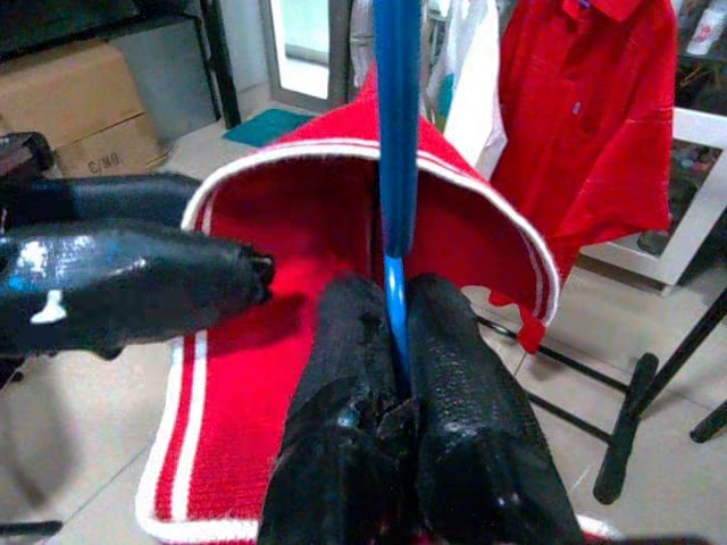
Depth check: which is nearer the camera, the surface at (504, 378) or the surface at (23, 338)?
The surface at (504, 378) is closer to the camera.
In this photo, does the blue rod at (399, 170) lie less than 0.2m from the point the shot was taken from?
yes
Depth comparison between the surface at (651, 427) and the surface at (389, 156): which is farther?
I think the surface at (651, 427).
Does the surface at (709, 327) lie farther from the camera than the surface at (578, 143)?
yes
